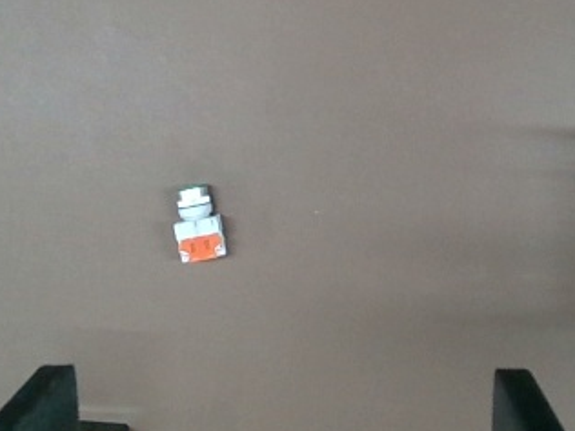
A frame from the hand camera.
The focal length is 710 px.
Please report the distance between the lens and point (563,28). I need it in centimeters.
60.8 centimeters
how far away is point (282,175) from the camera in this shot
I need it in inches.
24.4 inches
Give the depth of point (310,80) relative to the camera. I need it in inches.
24.1 inches
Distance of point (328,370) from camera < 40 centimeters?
no
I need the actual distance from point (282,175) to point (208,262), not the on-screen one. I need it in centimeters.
10.0 centimeters
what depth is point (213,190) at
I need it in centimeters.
62.3 centimeters
